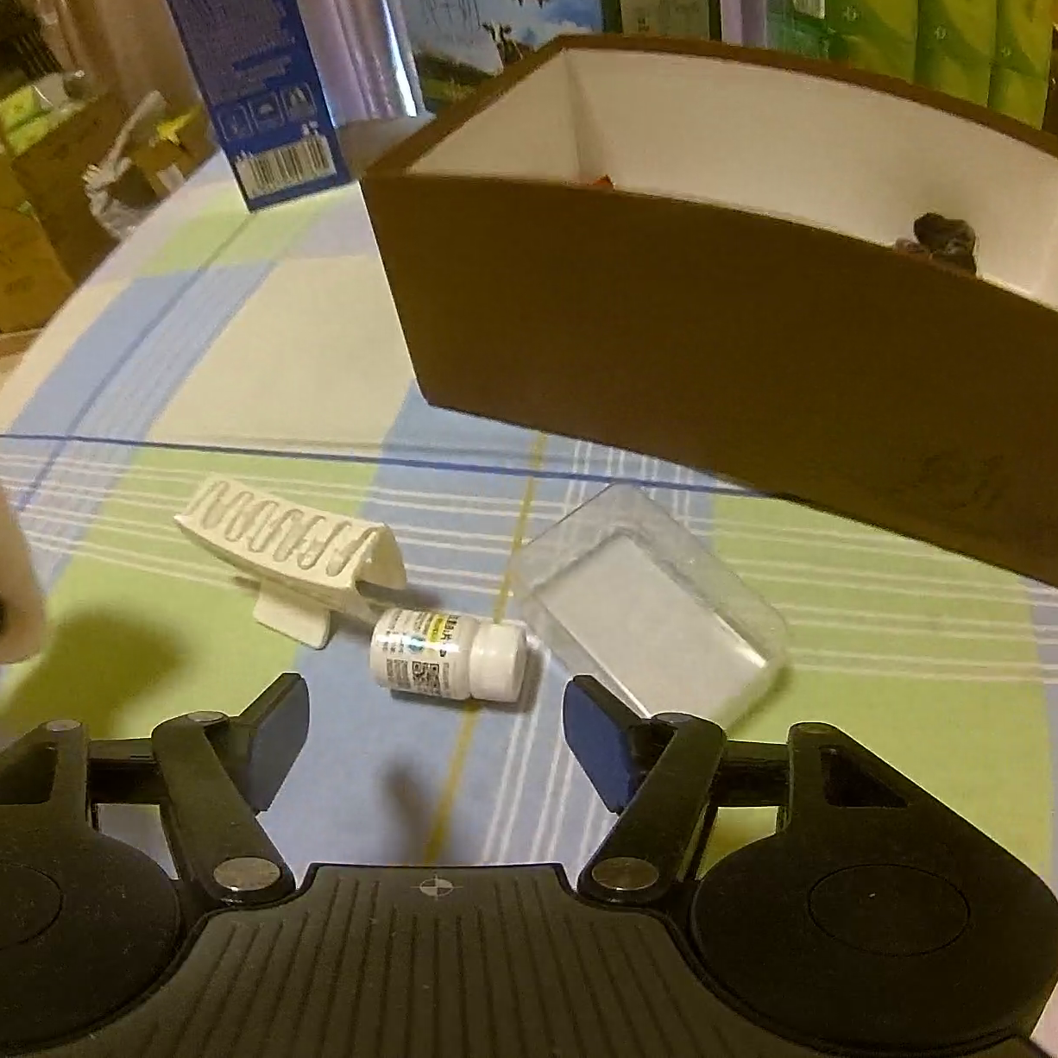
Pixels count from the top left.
- the small white bottle span across: 27 millimeters
- the small white bottle length: 49 millimeters
- distance from camera to the brown box near (721, 311): 181 millimeters
